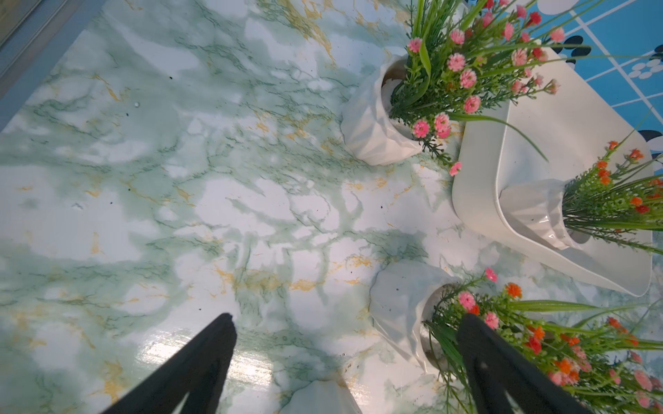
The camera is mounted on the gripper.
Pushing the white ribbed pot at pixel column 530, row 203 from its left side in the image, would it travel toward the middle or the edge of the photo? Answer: The edge
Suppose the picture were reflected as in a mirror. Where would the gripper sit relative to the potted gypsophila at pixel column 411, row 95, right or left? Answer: Right
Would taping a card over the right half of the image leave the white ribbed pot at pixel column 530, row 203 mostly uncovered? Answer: No
